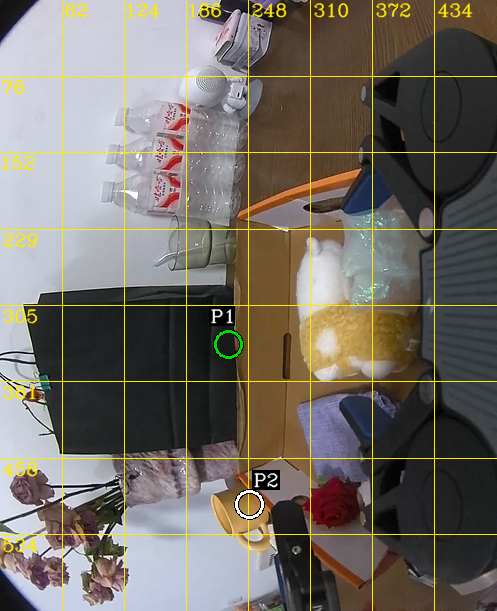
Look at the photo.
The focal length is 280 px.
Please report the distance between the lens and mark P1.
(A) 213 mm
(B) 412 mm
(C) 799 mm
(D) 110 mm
B
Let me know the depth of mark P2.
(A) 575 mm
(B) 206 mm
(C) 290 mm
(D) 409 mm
D
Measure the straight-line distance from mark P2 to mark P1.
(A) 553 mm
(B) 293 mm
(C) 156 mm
B
